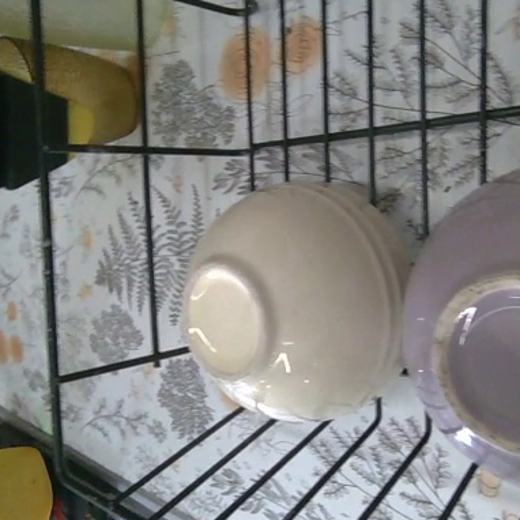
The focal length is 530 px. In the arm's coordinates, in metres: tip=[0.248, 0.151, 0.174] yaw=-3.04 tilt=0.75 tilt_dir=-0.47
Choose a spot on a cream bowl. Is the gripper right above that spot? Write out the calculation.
Cream bowl: pixel (290, 302)
Where the gripper would land: (470, 377)
Offset right in the picture ~ -0.070 m
Offset up in the picture ~ 0.016 m
Picture right, in the arm's axes = (cos(yaw), sin(yaw)) = (cos(-3.04), sin(-3.04)) = (-0.995, -0.101)
Picture up, in the arm's axes = (-sin(yaw), cos(yaw)) = (0.101, -0.995)
Move = offset right * picture right + offset up * picture up = -0.070 * (-0.995, -0.101) + 0.016 * (0.101, -0.995) = (0.071, -0.009) m
Target = tip + move = (0.248, 0.151) + (0.071, -0.009) = (0.319, 0.142) m
Length of the move = sqrt(0.071**2 + (-0.009)**2) = 0.072 m
Lined up (within 0.02 m)? 0.072 >= 0.02, so no
